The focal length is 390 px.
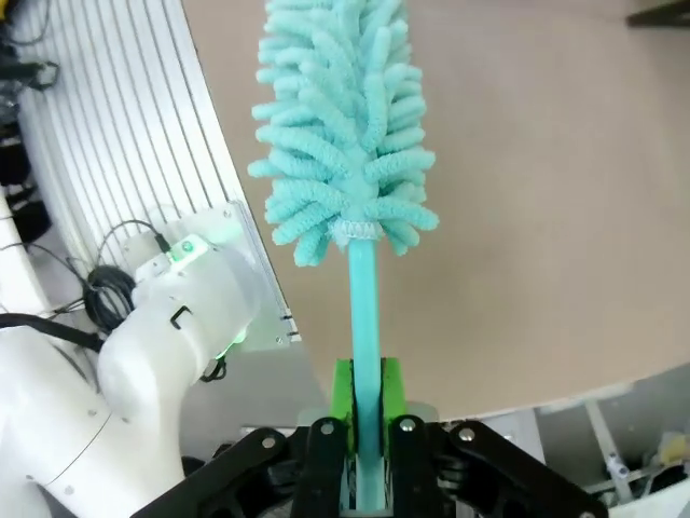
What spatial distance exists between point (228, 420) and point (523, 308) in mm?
1811

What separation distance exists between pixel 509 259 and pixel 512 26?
214 millimetres

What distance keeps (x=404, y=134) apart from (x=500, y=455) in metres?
0.104

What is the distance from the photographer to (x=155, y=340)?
0.385 m

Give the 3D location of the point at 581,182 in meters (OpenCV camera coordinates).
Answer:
(0.218, -0.078, 0.303)

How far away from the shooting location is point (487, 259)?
35.2cm

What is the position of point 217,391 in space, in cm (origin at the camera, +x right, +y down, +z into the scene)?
(-60.7, 59.1, 174.7)

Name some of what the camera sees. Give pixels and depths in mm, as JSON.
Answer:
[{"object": "duster", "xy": [343, 130], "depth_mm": 117}]

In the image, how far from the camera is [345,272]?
1.262 feet

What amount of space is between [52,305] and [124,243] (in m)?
0.218

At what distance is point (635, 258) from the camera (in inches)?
12.54

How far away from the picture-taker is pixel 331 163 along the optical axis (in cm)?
11.9

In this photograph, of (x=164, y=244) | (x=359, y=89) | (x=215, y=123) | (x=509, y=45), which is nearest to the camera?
(x=359, y=89)

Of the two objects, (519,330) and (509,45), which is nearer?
(509,45)

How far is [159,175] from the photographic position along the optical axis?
52.5 centimetres

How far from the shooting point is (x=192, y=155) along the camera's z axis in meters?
0.506

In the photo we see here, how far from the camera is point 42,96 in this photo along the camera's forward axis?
0.495m

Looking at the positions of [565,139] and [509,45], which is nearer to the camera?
[509,45]
